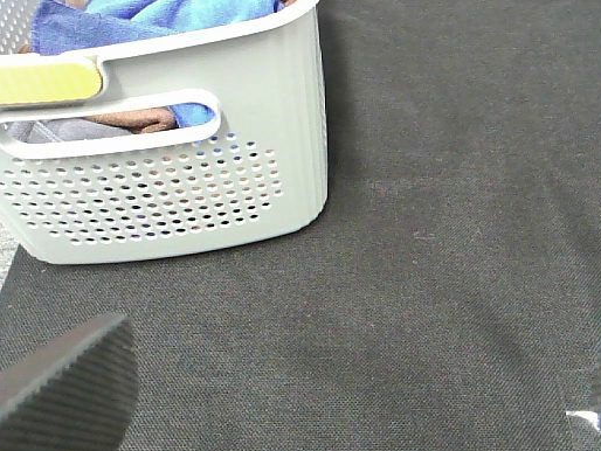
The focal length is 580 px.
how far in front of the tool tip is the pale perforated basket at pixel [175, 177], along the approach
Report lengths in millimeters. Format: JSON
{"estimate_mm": 249}
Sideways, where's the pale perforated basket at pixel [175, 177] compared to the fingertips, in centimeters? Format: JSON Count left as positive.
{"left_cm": 11.9}
